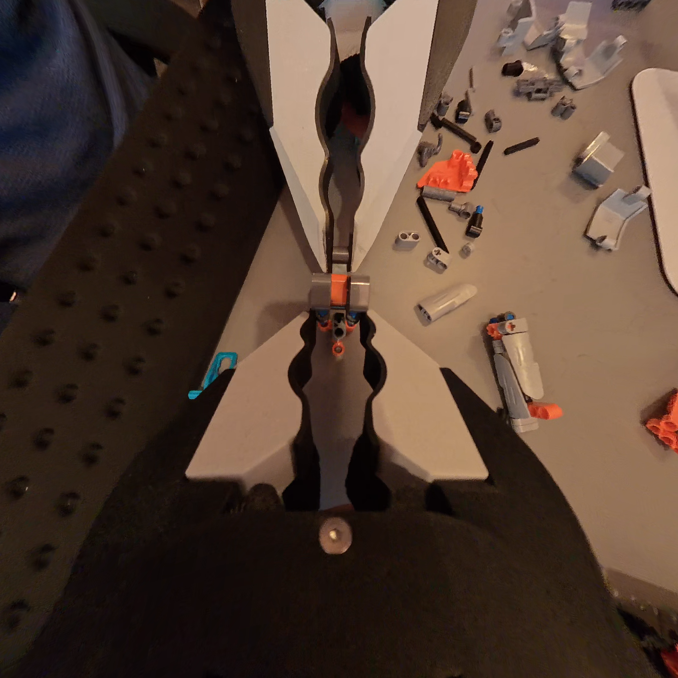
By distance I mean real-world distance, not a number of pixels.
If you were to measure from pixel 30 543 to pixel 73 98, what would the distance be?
245 mm

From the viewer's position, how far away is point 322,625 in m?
0.040

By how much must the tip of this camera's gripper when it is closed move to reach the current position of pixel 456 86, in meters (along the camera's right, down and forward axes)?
(0.096, -0.192, 0.080)

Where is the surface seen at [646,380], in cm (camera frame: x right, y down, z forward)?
(20.4, 2.8, 18.9)

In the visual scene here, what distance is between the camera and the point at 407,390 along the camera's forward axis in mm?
85

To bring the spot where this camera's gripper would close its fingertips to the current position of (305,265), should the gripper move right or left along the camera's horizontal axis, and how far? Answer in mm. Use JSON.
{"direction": "left", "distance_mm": 22}

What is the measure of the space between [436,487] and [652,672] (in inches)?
1.36

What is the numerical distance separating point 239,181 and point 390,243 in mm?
103

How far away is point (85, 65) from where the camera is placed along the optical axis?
182 mm

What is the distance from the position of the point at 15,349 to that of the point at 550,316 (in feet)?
1.015

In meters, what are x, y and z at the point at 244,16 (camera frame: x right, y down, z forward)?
(-0.036, -0.124, 0.109)

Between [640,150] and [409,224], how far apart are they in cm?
21.5

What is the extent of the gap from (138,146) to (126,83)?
3.52 inches

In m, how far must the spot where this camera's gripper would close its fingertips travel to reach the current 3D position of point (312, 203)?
0.054

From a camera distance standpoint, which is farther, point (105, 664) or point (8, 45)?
point (8, 45)

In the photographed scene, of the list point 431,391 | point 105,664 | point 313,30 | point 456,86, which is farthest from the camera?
point 456,86

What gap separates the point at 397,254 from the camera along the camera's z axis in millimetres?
195

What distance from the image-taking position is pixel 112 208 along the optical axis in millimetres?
161

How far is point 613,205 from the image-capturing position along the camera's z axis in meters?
0.212

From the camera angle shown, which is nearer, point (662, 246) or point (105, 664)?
point (105, 664)

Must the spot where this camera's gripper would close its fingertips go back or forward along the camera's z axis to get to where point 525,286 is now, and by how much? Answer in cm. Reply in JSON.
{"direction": "forward", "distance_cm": 4.5}

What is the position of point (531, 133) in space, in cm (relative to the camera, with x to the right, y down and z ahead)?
(15.5, -16.6, 22.9)

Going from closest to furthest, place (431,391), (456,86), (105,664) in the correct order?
(105,664)
(431,391)
(456,86)

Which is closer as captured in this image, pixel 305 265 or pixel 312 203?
pixel 312 203

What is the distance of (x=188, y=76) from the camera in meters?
0.186

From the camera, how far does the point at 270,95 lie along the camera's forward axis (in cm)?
11.7

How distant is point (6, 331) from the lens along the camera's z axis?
0.142 m
